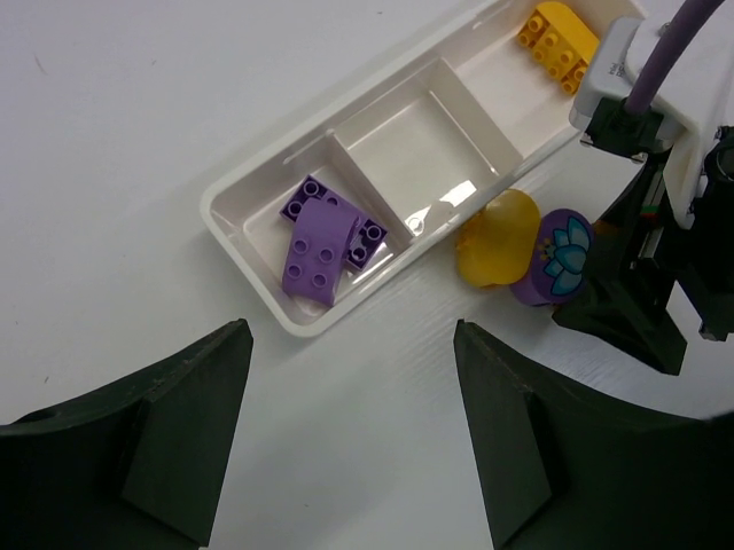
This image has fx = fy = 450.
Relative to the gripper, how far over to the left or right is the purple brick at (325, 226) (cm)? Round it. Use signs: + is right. -2
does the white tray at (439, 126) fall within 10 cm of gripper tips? nope
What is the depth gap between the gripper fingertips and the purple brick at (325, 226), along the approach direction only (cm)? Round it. 11
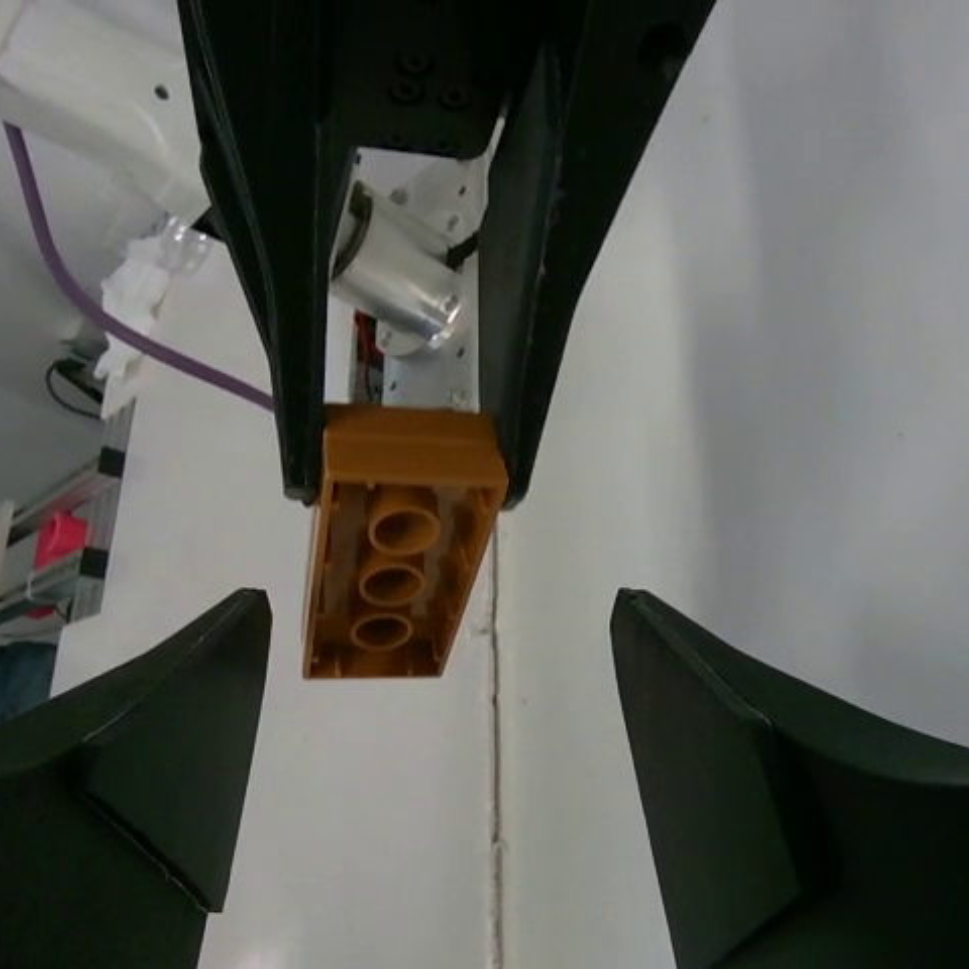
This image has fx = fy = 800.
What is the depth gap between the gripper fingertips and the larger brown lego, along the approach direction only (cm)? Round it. 1
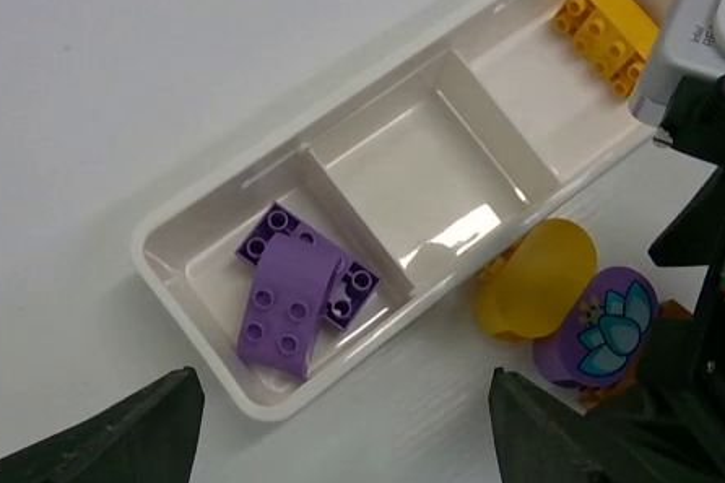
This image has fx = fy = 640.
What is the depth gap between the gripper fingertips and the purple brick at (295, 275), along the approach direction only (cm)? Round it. 10
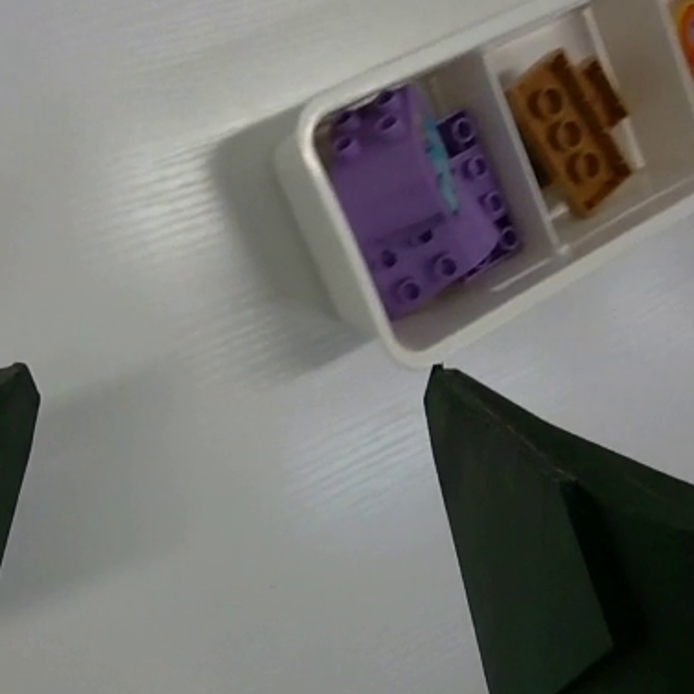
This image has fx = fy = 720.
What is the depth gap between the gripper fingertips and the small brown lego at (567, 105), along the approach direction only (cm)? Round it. 17
